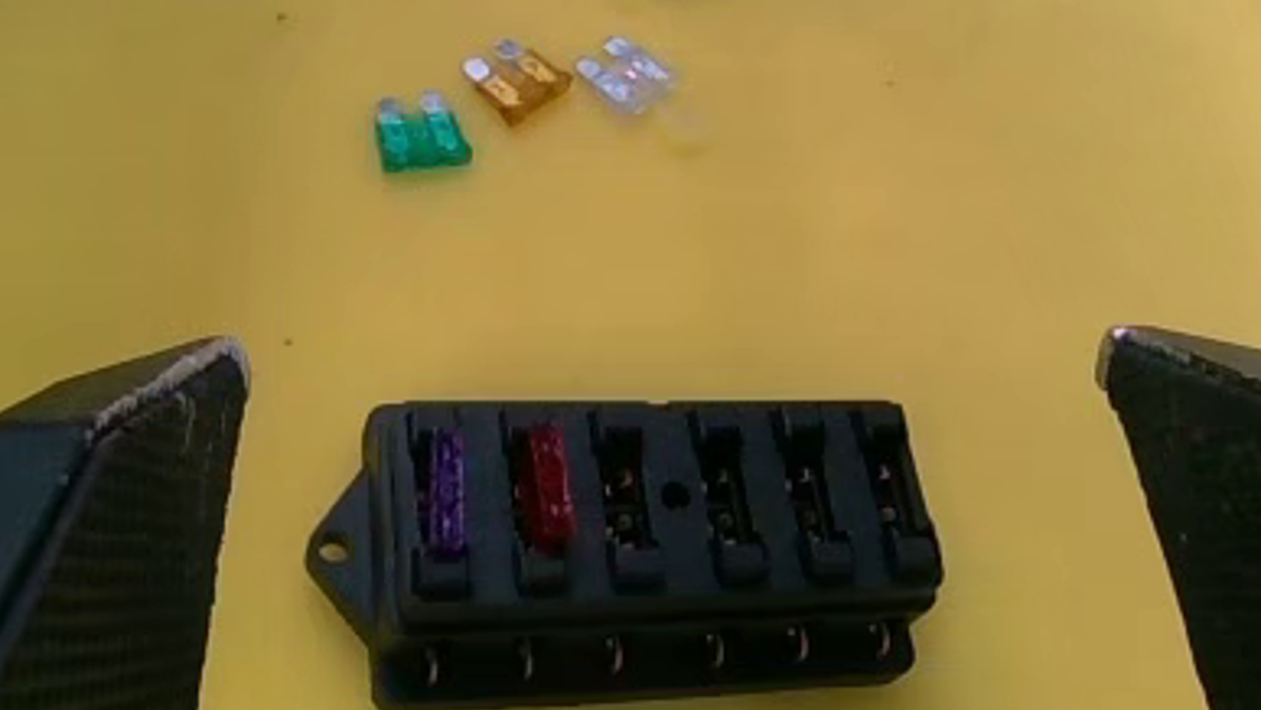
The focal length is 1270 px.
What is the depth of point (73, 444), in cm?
7.4
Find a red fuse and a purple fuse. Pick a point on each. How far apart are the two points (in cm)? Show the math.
Red fuse: at (545, 473), depth ≈ 19.4 cm
Purple fuse: at (444, 473), depth ≈ 19.2 cm
Offset in the image plane ≈ 1.5 cm
Depth offset = 19.4 − 19.2 = 0.2 cm
Straight-line distance = √(offset in the image plane² + depth offset²) = √(1.5² + 0.2²) = 1.5 cm
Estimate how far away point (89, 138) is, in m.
0.24
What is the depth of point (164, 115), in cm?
24.4
